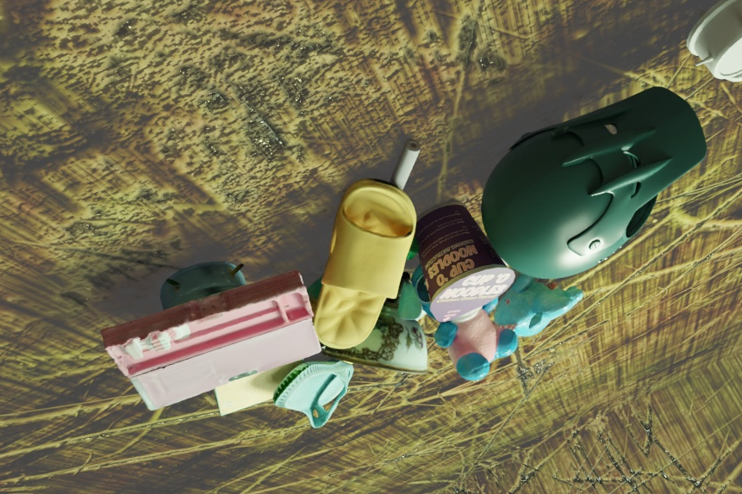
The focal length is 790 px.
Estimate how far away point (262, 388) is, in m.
1.229
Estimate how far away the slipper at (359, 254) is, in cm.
98.6
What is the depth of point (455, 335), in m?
1.131
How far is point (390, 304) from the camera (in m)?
1.047
